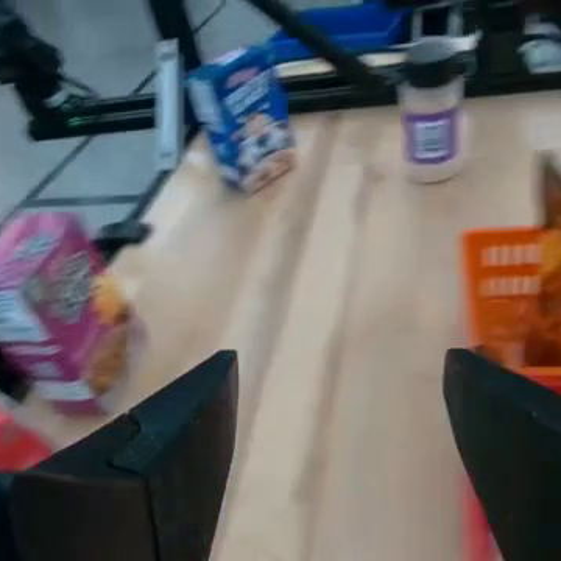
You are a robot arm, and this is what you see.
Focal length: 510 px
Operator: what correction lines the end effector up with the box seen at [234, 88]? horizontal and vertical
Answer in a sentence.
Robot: The alignment correction needed for the box seen at [234, 88] in the tool frame is 0.062 m left and 0.062 m up.
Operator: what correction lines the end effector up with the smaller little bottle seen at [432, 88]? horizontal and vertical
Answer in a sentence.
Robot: The alignment correction needed for the smaller little bottle seen at [432, 88] in the tool frame is 0.103 m right and 0.061 m up.
